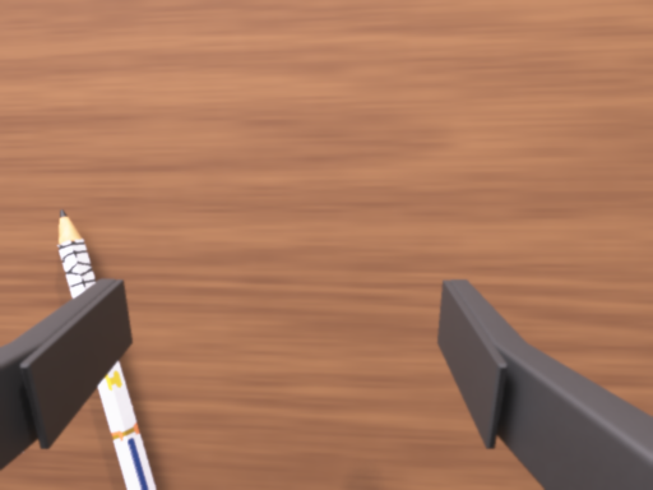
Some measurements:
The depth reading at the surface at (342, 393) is 145 millimeters.
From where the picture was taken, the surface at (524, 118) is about 145 millimeters away.
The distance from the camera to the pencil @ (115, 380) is 145 millimeters.
